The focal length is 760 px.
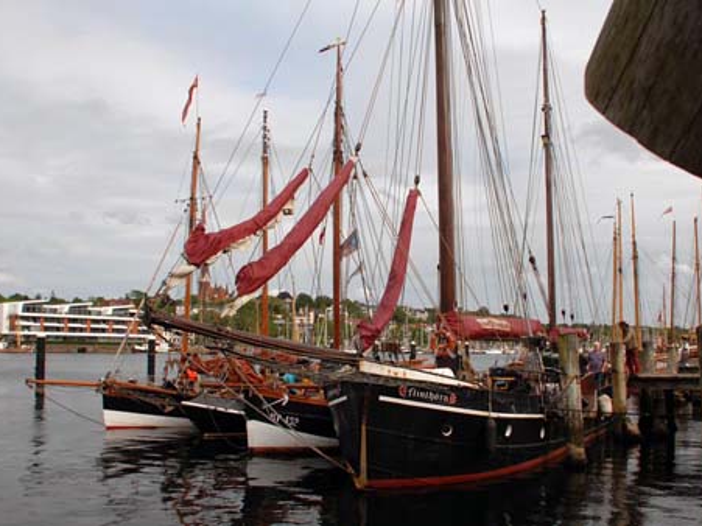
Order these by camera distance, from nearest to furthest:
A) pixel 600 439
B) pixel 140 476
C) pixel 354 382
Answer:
pixel 354 382 < pixel 140 476 < pixel 600 439

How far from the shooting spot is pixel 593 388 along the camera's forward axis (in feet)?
96.1

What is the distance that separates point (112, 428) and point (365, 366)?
21.5 meters

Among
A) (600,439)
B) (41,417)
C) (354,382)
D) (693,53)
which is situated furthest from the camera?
(41,417)

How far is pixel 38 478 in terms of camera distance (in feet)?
78.4

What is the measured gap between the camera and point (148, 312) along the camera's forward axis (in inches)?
688

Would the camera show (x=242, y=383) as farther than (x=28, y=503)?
Yes

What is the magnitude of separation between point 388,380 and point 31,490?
11.0 m

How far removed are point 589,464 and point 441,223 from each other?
9684 mm

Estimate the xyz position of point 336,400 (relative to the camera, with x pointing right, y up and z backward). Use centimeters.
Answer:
(-35, -351, -1927)

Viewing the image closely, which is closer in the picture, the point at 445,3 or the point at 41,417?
the point at 445,3

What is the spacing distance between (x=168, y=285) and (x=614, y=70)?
17.3 metres

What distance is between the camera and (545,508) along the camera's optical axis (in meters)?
18.2

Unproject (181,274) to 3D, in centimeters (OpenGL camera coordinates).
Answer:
(-408, -28, -1841)

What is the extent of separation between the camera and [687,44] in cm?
167

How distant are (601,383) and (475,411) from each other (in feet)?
42.7

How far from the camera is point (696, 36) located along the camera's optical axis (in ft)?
5.44

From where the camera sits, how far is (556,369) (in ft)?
81.2

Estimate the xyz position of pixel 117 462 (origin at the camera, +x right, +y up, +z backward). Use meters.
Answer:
(-8.12, -6.97, -26.68)

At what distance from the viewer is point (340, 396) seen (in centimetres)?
1909

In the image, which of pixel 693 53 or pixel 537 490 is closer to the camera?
pixel 693 53

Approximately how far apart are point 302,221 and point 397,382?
4874 millimetres

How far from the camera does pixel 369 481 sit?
1884cm
